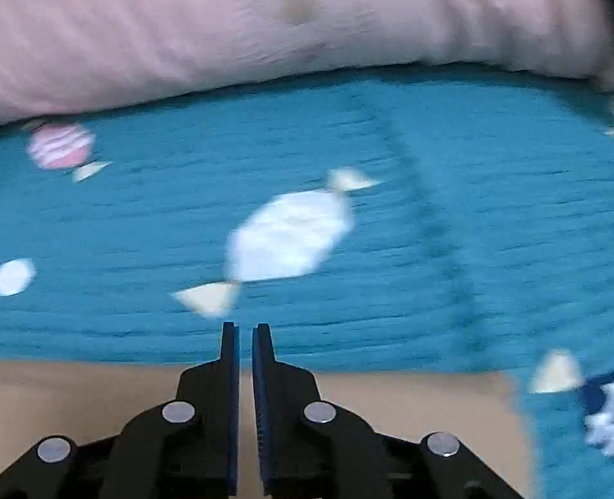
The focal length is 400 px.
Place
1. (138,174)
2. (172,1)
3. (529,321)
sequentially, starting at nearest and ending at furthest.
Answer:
(529,321) < (172,1) < (138,174)

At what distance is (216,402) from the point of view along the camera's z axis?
8.9cm

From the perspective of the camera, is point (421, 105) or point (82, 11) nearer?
point (82, 11)

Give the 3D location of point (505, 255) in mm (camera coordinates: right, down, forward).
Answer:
(153, 5, 278)

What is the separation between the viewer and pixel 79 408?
0.191 m

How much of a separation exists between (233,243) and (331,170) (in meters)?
0.106

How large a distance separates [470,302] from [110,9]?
1.268 feet

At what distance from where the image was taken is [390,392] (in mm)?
199

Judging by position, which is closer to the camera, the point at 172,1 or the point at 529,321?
the point at 529,321

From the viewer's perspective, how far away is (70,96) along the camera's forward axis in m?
0.325

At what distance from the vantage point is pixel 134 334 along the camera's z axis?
0.252 m

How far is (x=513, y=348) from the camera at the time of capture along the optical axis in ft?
0.778

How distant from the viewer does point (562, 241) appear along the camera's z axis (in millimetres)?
282

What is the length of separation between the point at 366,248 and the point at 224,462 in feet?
0.749

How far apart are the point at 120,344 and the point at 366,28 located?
325 millimetres

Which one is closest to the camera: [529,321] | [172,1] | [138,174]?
[529,321]

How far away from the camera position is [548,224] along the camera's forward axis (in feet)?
0.957

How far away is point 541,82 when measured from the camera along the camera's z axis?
1.322 feet

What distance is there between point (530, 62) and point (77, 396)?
1.630 ft

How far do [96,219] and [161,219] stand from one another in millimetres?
64

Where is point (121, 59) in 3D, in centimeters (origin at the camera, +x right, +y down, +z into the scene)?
(-16.6, -17.8, 30.9)

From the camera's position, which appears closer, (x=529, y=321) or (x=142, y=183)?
(x=529, y=321)

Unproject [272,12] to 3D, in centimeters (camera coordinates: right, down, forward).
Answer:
(-2.2, -20.3, 29.9)
